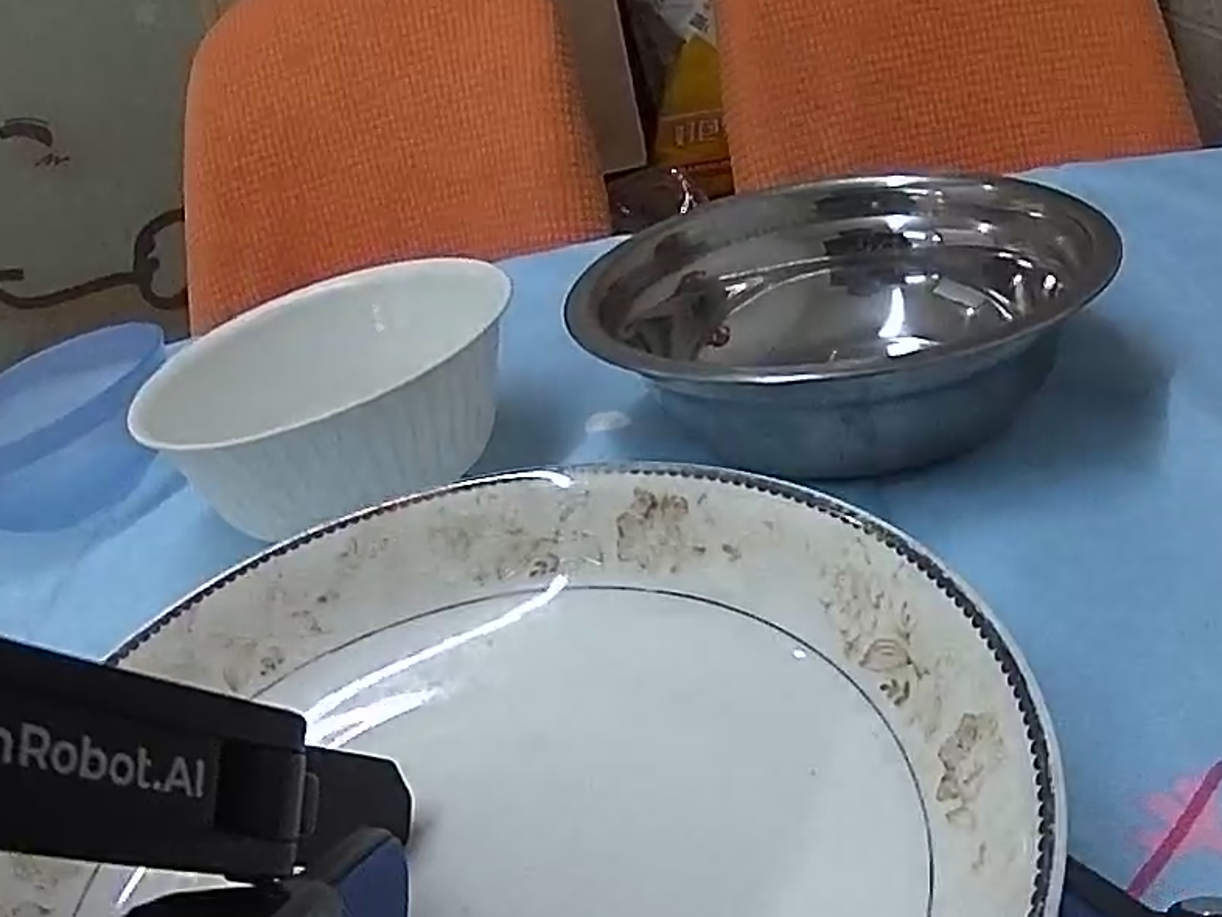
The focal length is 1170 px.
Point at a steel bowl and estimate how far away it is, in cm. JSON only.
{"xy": [936, 286], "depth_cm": 31.5}
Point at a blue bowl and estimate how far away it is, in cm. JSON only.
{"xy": [38, 448], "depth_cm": 32.3}
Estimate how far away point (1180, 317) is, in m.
0.325
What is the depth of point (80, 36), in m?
1.253
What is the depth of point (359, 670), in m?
0.199
